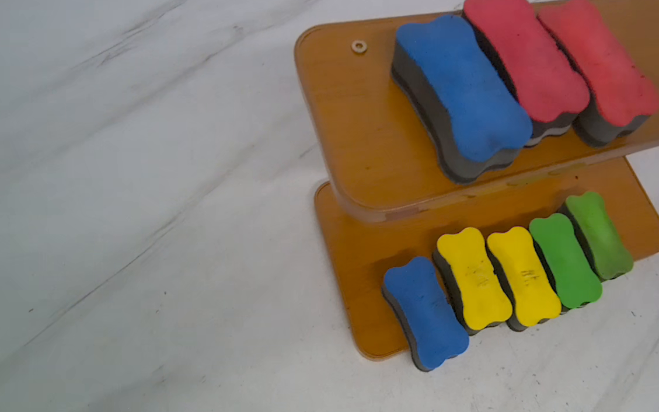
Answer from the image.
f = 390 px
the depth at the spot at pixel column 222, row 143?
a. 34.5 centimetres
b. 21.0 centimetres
a
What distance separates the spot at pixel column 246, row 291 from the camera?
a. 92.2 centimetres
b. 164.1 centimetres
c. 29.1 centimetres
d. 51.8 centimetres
c
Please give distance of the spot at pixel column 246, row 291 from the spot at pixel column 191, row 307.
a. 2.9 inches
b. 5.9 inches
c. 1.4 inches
c
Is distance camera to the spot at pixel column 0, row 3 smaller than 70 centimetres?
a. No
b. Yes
b
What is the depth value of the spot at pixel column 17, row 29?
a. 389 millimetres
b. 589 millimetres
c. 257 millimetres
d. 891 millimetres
a
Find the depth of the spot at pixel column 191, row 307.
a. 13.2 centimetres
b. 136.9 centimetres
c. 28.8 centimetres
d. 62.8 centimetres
c
